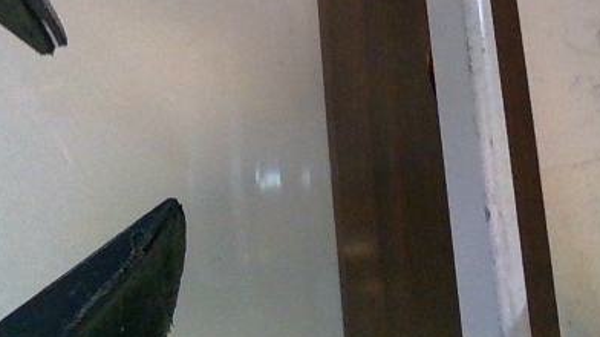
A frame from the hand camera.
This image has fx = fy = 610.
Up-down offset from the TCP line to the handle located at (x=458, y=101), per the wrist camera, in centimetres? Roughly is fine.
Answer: Up 1 centimetre
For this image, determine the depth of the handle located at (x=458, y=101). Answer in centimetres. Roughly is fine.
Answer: Approximately 12 centimetres
